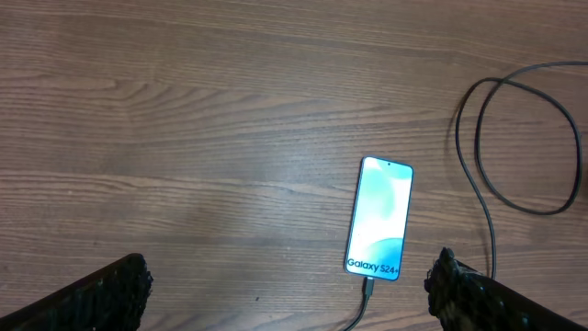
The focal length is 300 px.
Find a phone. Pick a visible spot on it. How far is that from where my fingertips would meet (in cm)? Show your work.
Where the fingertips would meet: pixel (291, 271), depth ≈ 9.5 cm
Phone: pixel (384, 185), depth ≈ 40.9 cm
Forward = object depth - fingertip depth = 40.9 - 9.5 = 31.4 cm
Right of the fingertips ≈ 12.4 cm
Down from the fingertips ≈ -0.7 cm
Total distance = sqrt(forward^2 + right^2 + down^2) = sqrt(31.4^2 + 12.4^2 + (-0.7)^2) = 33.8 cm
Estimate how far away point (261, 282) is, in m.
0.37
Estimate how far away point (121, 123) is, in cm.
37.7
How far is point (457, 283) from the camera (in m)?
0.09
